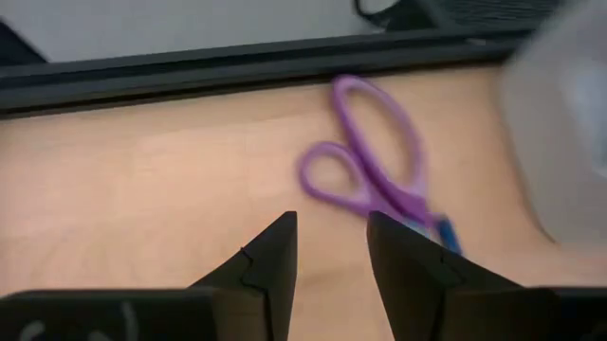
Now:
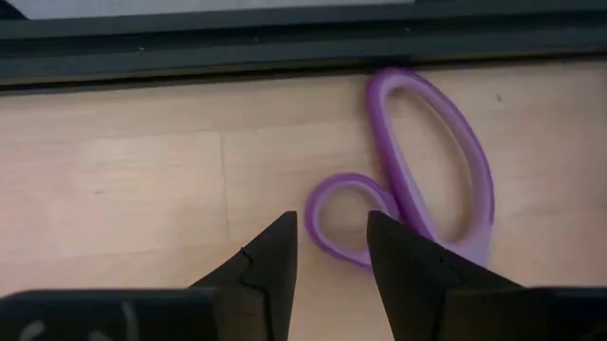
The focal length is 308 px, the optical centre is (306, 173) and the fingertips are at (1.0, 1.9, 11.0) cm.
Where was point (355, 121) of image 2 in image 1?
[326, 112]
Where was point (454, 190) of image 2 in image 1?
[400, 153]
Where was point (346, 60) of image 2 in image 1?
[314, 70]
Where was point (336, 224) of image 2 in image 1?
[322, 179]
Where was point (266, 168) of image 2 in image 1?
[268, 145]
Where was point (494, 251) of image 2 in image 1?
[432, 194]
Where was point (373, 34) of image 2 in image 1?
[329, 55]
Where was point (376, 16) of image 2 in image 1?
[329, 44]
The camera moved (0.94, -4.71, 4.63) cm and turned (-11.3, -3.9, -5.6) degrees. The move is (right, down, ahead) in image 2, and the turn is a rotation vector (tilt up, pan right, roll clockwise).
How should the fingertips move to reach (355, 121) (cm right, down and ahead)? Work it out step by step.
Match in image 1: (326, 112)
Lens distortion: small
With the camera's turn undone = (326, 112) rotated by (11.3, 3.9, 5.6) degrees = (358, 48)
Parallax in y = 48 - 121 = -73 px
Pixels from centre = 48 - 173 = -125 px
Depth = (focal length * move down - pixels from centre * move ahead) / parallax = (308 * (-4.71) - (-125) * 4.63) / (-73) = (-1450.68 - (-578.75)) / (-73) = -871.93 / (-73) = 11.9 cm
Right of the camera = (x - centre x) * depth / focal length = (355 - 306) * 11.9 / 308 = 1.9 cm
Down from the camera = (y - centre y) * depth / focal length = (121 - 173) * 11.9 / 308 = -2.0 cm
Offset = (right, down, depth) - fingertips = (1.9, -2.0, 11.9) - (1.0, 1.9, 11.0) = (0.9, -3.9, 0.9) cm
Would closing now pinch that exact spot? no
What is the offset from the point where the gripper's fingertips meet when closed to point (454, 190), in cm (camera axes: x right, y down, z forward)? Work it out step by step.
Match in image 1: (400, 153)
Lens distortion: small
With the camera's turn undone = (400, 153) rotated by (11.3, 3.9, 5.6) degrees = (431, 100)
Parallax in y = 100 - 190 = -90 px
Pixels from centre = 100 - 173 = -73 px
Depth = (focal length * move down - pixels from centre * move ahead) / parallax = (308 * (-4.71) - (-73) * 4.63) / (-90) = (-1450.68 - (-337.99)) / (-90) = -1112.69 / (-90) = 12.4 cm
Right of the camera = (x - centre x) * depth / focal length = (454 - 306) * 12.4 / 308 = 6.0 cm
Down from the camera = (y - centre y) * depth / focal length = (190 - 173) * 12.4 / 308 = 0.7 cm
Offset = (right, down, depth) - fingertips = (6.0, 0.7, 12.4) - (1.0, 1.9, 11.0) = (5.0, -1.2, 1.4) cm
Would closing now pinch that exact spot? no
